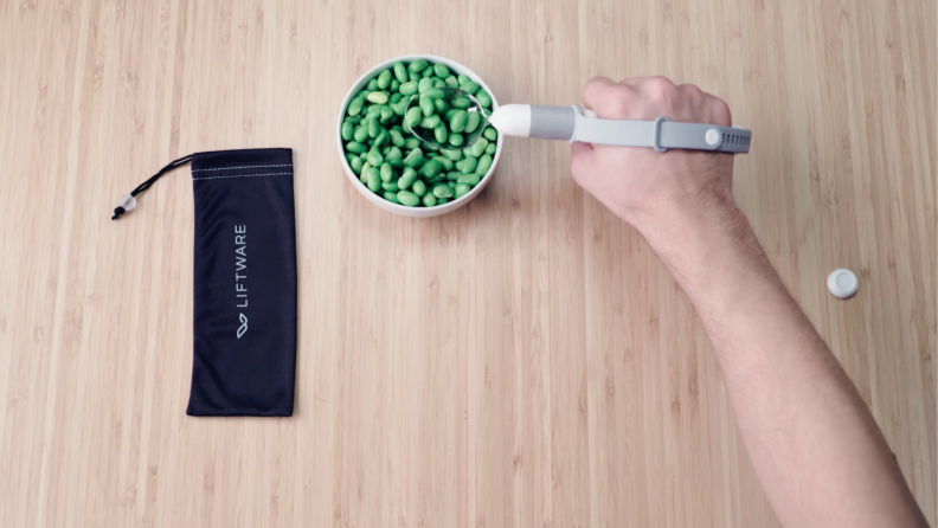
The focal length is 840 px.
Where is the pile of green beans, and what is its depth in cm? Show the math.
Position in the image: (404, 150)
Endpoints: (352, 100), (486, 172)
Size in the image = √((486 − 352)² + (172 − 100)²) = 152 px
True size ≈ 11.0 cm
Depth = focal length × true size / size in the image = 840 × 11.0 / 152 = 60.8 cm
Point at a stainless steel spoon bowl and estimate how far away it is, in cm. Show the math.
Position in the image: (451, 102)
Endpoints: (404, 129), (483, 111)
Size in the image = √((483 − 404)² + (129 − 111)²) = 81 px
True size ≈ 5.9 cm
Depth = focal length × true size / size in the image = 840 × 5.9 / 81 = 61.2 cm
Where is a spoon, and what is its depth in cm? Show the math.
Position in the image: (585, 128)
Endpoints: (408, 107), (749, 140)
Size in the image = √((749 − 408)² + (140 − 107)²) = 343 px
True size ≈ 22.2 cm
Depth = focal length × true size / size in the image = 840 × 22.2 / 343 = 54.4 cm
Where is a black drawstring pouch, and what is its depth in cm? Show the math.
Position in the image: (241, 281)
Endpoints: (236, 150), (248, 413)
Size in the image = √((248 − 236)² + (413 − 150)²) = 263 px
True size ≈ 20.5 cm
Depth = focal length × true size / size in the image = 840 × 20.5 / 263 = 65.5 cm
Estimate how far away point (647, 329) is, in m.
0.65
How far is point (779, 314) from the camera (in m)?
0.52
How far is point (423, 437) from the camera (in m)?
0.63
